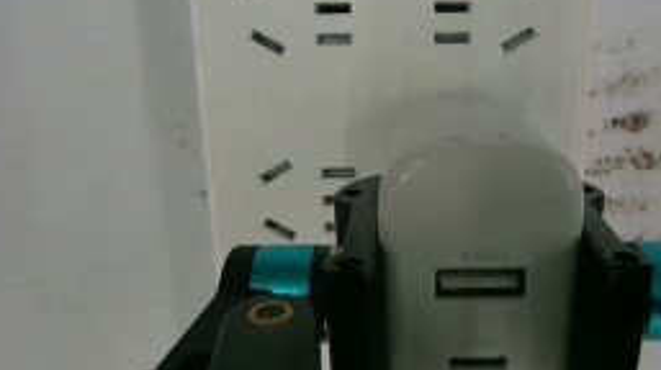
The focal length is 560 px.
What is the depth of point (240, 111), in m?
0.125
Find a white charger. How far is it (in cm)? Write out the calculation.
Position in the image: (479, 186)
Edges: (383, 265), (573, 283)
Apparent size = sqrt((573 - 383)^2 + (283 - 265)^2) = 191 px
True size ≈ 2.9 cm
Depth = focal length * true size / apparent size = 560 * 2.9 / 191 = 8.5 cm
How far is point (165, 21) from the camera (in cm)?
14.7
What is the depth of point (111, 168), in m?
0.157
